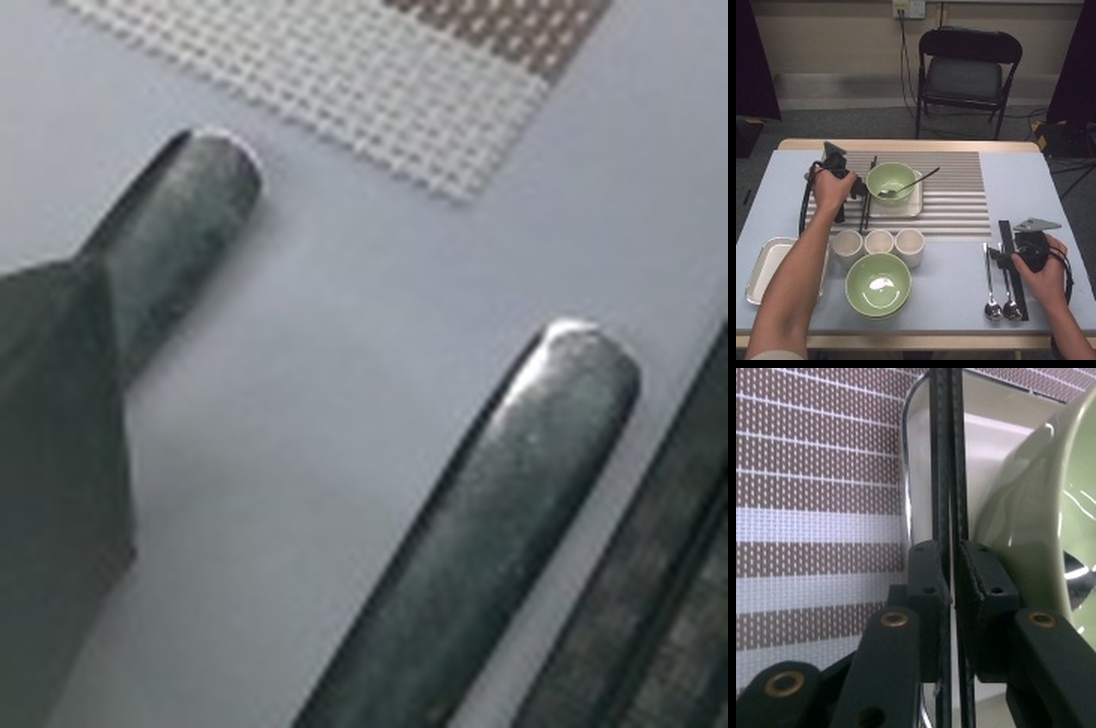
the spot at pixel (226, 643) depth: 10.3 cm
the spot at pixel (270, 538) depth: 10.6 cm
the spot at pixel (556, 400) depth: 10.5 cm
